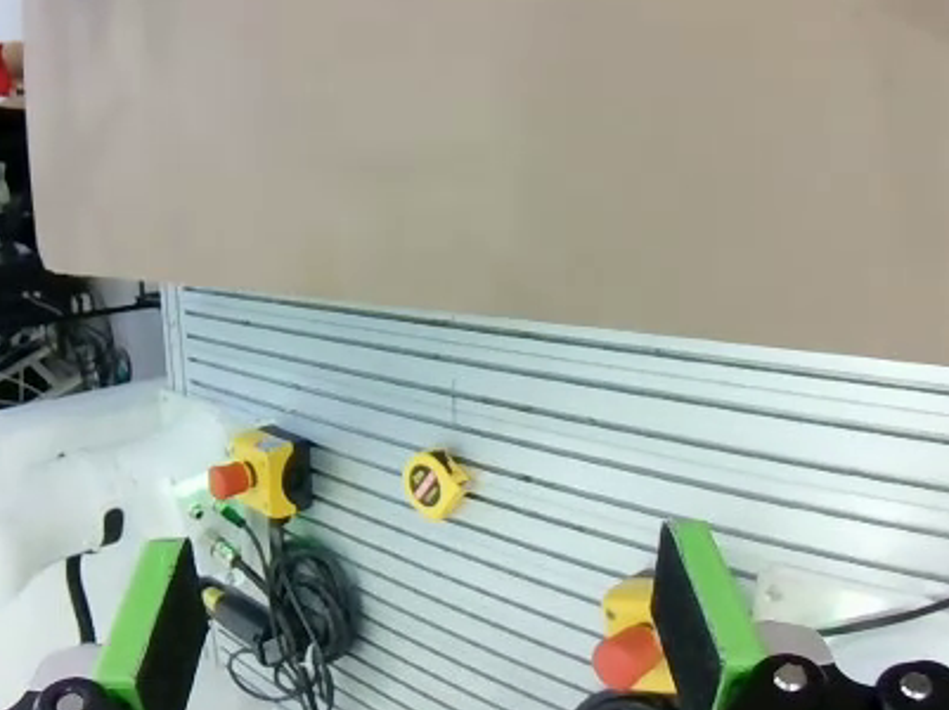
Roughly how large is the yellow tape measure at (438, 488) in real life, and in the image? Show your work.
True span ≈ 5.8 cm
Opposite edges: (410, 460), (455, 505)
Span in the image = sqrt((455 - 410)^2 + (505 - 460)^2) = 64 px
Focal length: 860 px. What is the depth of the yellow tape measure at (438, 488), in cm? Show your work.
Distance from the camera = focal length * true span / span in the image = 860 * 5.8 / 64 = 77.9 cm
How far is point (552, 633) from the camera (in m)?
0.700
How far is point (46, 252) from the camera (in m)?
1.021
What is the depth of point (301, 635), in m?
0.936
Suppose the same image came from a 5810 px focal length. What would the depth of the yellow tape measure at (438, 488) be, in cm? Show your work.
Distance from the camera = focal length * true span / span in the image = 5810 * 5.8 / 64 = 526.5 cm
